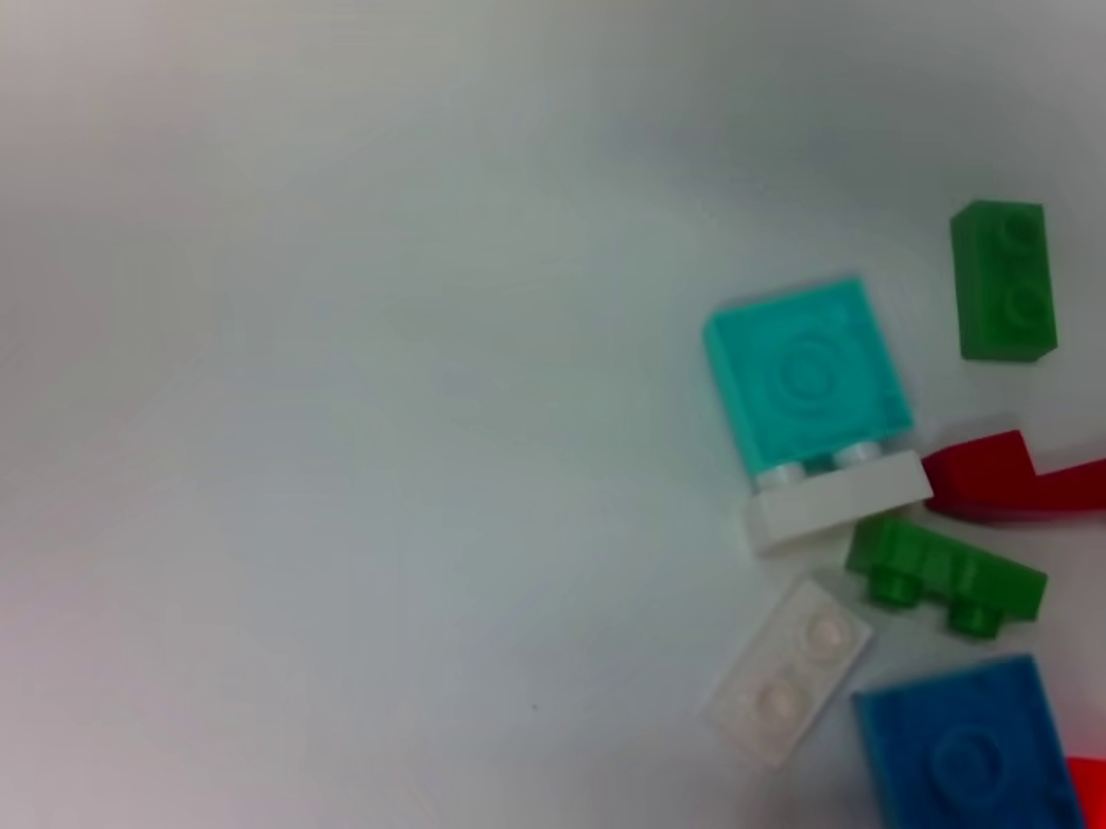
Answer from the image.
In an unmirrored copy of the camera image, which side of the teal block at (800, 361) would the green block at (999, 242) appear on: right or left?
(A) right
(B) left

(A)

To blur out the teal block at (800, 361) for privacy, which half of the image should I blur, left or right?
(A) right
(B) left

(A)

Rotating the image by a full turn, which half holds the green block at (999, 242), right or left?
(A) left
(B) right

(B)

